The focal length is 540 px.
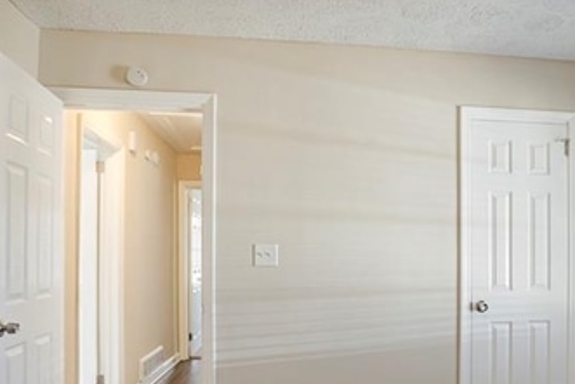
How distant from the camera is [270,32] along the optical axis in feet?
10.2

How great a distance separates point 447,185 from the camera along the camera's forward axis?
313 cm

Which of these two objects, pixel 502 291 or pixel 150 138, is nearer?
pixel 502 291

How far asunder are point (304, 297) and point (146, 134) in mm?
2889

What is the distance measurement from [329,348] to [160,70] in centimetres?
180

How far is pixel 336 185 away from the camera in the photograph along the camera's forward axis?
3144mm

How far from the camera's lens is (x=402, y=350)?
3.04m

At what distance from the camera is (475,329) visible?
120 inches

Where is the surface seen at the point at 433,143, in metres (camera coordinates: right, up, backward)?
(0.87, 0.29, -3.16)

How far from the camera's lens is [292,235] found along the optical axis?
3.12 metres

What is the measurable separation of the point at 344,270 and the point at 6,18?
2.06m

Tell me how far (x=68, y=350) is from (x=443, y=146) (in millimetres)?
2519

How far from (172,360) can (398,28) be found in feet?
14.9

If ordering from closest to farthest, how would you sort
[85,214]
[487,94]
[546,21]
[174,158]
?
[546,21], [487,94], [85,214], [174,158]

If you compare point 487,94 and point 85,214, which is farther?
point 85,214

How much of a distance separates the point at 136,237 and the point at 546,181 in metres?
3.42

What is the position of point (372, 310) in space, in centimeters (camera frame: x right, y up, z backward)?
(50, -69, -307)

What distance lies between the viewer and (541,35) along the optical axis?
113 inches

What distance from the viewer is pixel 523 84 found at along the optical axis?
10.5 feet

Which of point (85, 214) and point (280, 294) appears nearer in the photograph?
point (280, 294)

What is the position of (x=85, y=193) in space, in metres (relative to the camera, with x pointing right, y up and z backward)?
(-1.47, -0.03, -4.45)

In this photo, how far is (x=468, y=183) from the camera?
311cm

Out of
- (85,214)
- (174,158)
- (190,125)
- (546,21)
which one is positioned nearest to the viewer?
(546,21)
